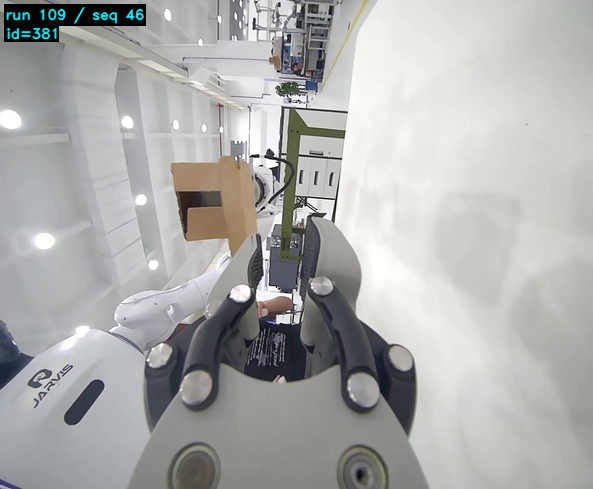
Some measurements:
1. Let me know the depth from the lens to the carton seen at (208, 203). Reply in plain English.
From where the picture was taken, the carton seen at (208, 203) is about 10.4 inches away.
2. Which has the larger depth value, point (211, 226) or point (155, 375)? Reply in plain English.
Comparing point (155, 375) and point (211, 226), the more distant object is point (211, 226).
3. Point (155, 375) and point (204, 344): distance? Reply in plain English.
The distance of point (155, 375) from point (204, 344) is about 0.6 inches.
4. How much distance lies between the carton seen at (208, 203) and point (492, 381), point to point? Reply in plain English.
Measured in 3D, the distance from the carton seen at (208, 203) to point (492, 381) is 11.6 inches.
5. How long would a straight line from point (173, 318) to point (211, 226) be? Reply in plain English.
Taking depth into account, point (173, 318) and point (211, 226) are 17.6 inches apart.
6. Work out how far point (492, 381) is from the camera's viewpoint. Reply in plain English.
The distance between the camera and point (492, 381) comes out to 5.1 inches.
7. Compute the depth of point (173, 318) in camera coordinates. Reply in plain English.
The z-distance from the camera to point (173, 318) is 22.9 inches.
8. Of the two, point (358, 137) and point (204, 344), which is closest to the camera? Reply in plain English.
In the depth comparison of point (358, 137) and point (204, 344), the closer one is point (204, 344).
